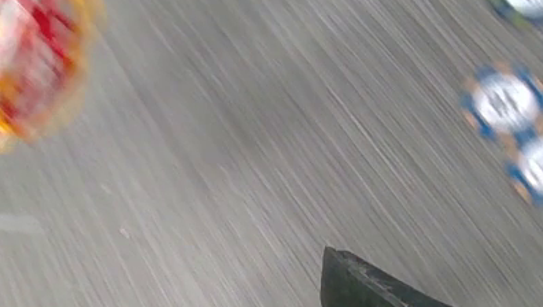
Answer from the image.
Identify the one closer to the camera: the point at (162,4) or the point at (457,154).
The point at (457,154).
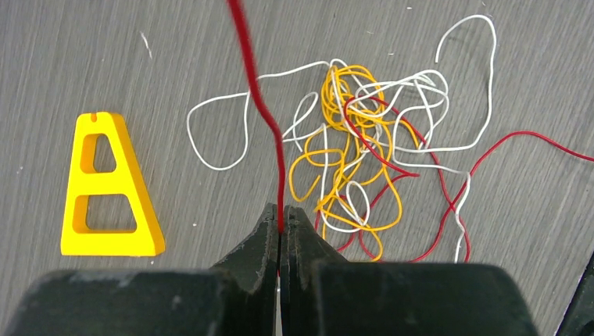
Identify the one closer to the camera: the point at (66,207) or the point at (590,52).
The point at (590,52).
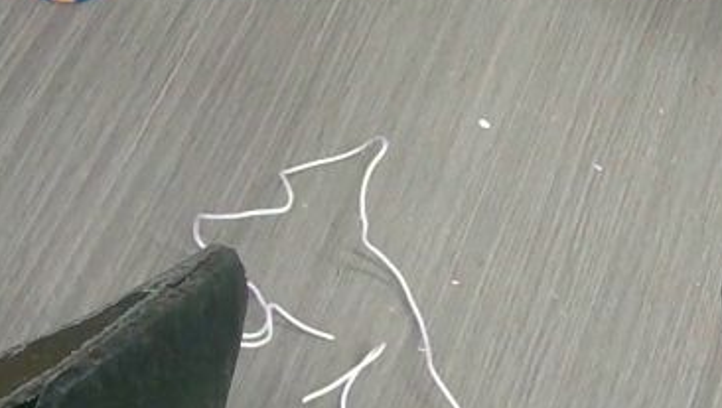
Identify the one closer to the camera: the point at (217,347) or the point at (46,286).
The point at (217,347).
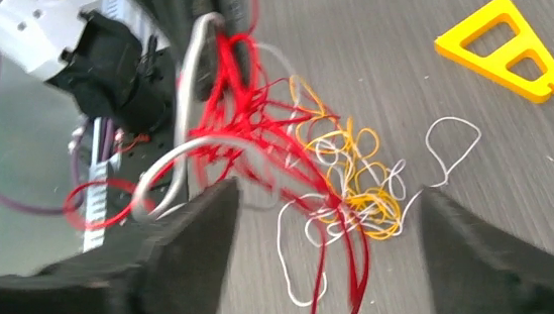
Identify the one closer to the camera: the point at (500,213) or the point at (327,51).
The point at (500,213).
